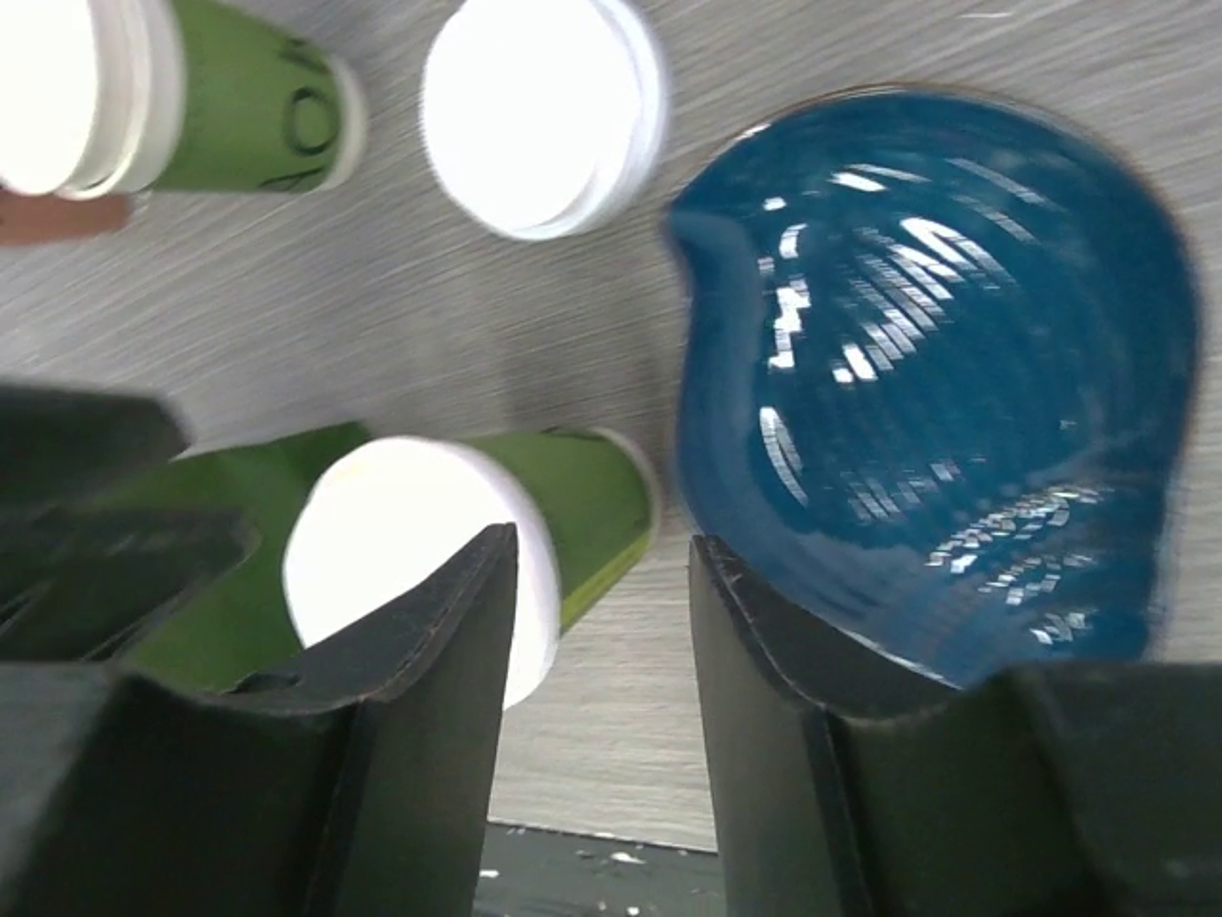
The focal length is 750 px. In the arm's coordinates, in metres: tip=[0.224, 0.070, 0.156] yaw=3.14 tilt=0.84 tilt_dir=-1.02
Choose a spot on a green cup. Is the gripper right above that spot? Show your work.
Green cup: pixel (396, 507)
Where the gripper would land: (797, 451)
Error right in the picture ≈ -0.082 m
Error up in the picture ≈ -0.008 m
Picture right, in the arm's axes = (cos(yaw), sin(yaw)) = (cos(3.14), sin(3.14)) = (-1.000, 0.002)
Picture up, in the arm's axes = (-sin(yaw), cos(yaw)) = (-0.002, -1.000)
Move = error right × picture right + error up × picture up = -0.082 × (-1.000, 0.002) + (-0.008) × (-0.002, -1.000) = (0.082, 0.008) m
Goal = tip + move = (0.224, 0.070) + (0.082, 0.008) = (0.306, 0.078) m
Distance to move = √(0.082² + 0.008²) = 0.082 m
Lined up (within 0.02 m)? 0.082 ≥ 0.02, so no
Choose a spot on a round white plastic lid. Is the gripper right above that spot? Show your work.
Round white plastic lid: pixel (48, 37)
Where the gripper would land: (797, 451)
Error right in the picture ≈ -0.207 m
Error up in the picture ≈ 0.131 m
Picture right, in the arm's axes = (cos(yaw), sin(yaw)) = (cos(3.14), sin(3.14)) = (-1.000, 0.002)
Picture up, in the arm's axes = (-sin(yaw), cos(yaw)) = (-0.002, -1.000)
Move = error right × picture right + error up × picture up = -0.207 × (-1.000, 0.002) + 0.131 × (-0.002, -1.000) = (0.207, -0.131) m
Goal = tip + move = (0.224, 0.070) + (0.207, -0.131) = (0.431, -0.061) m
Distance to move = √(0.207² + (-0.131)²) = 0.245 m
Lined up (within 0.02 m)? 0.245 ≥ 0.02, so no
